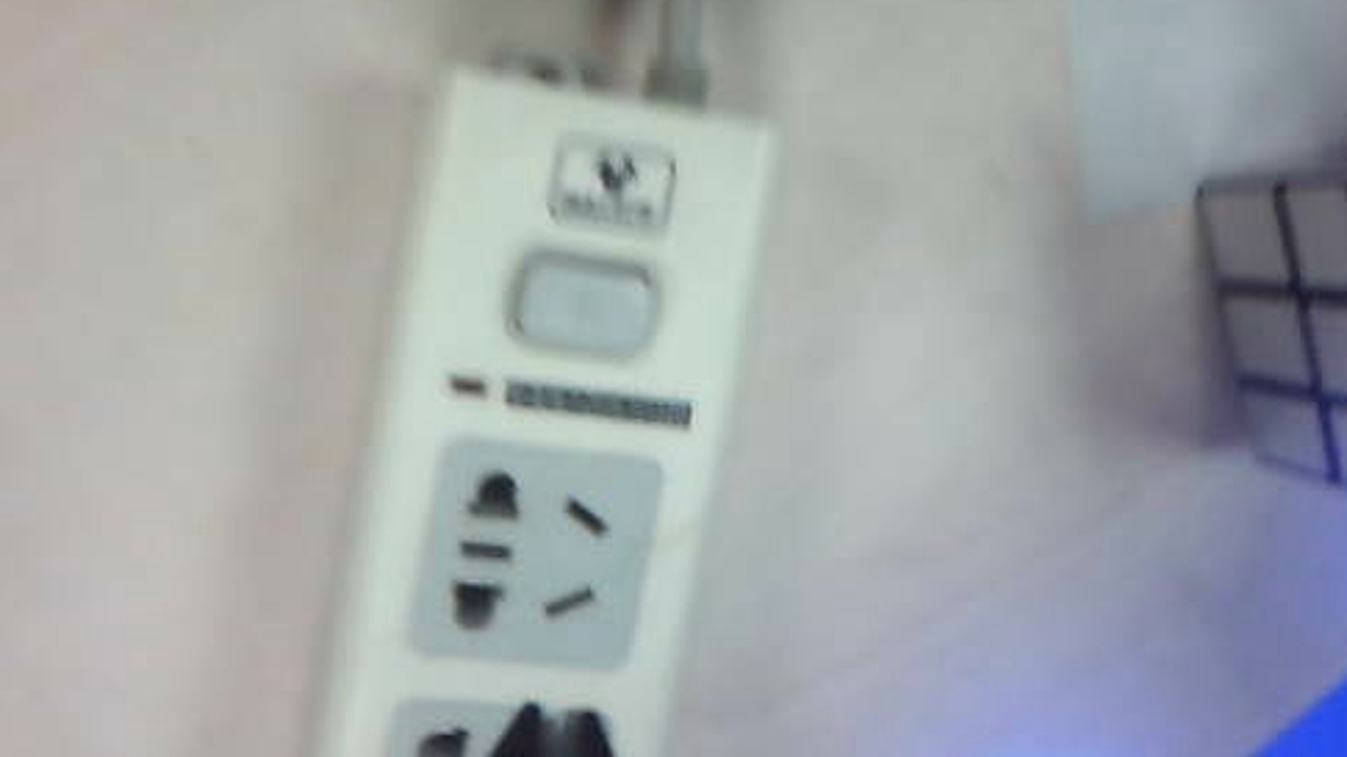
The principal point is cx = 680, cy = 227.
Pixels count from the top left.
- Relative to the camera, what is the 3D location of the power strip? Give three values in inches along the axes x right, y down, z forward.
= (-0.6, 0.1, 7.6)
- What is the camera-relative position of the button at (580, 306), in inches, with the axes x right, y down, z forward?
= (-0.6, 0.5, 7.6)
